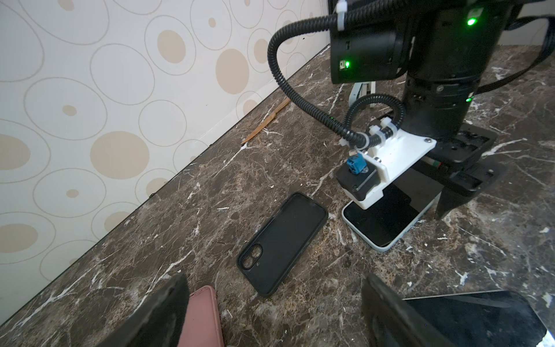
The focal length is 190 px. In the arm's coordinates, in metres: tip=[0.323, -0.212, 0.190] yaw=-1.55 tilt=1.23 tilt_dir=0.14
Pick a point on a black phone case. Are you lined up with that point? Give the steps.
Black phone case: pixel (282, 243)
Spot straight below the gripper: (322, 330)
Gap right in the image ≈ -0.043 m
Gap up in the image ≈ 0.103 m
Image right, in the arm's axes = (cos(yaw), sin(yaw)) = (cos(-1.55), sin(-1.55)) = (0.021, -1.000)
Image up, in the arm's axes = (-sin(yaw), cos(yaw)) = (1.000, 0.021)
Move = gap right · image right + gap up · image up = -0.043 · (0.021, -1.000) + 0.103 · (1.000, 0.021) = (0.102, 0.045) m
Target = tip + move = (0.323, -0.212) + (0.102, 0.045) = (0.425, -0.167) m
Length of the move = √(0.102² + 0.045²) = 0.111 m
Lined up (within 0.02 m)? 0.111 ≥ 0.02, so no
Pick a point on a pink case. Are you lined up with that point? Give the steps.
Pink case: pixel (203, 317)
Spot straight below the gripper: (322, 330)
Gap right in the image ≈ -0.160 m
Gap up in the image ≈ 0.019 m
Image right, in the arm's axes = (cos(yaw), sin(yaw)) = (cos(-1.55), sin(-1.55)) = (0.021, -1.000)
Image up, in the arm's axes = (-sin(yaw), cos(yaw)) = (1.000, 0.021)
Move = gap right · image right + gap up · image up = -0.160 · (0.021, -1.000) + 0.019 · (1.000, 0.021) = (0.016, 0.160) m
Target = tip + move = (0.323, -0.212) + (0.016, 0.160) = (0.339, -0.052) m
Length of the move = √(0.016² + 0.160²) = 0.161 m
Lined up (within 0.02 m)? 0.161 ≥ 0.02, so no
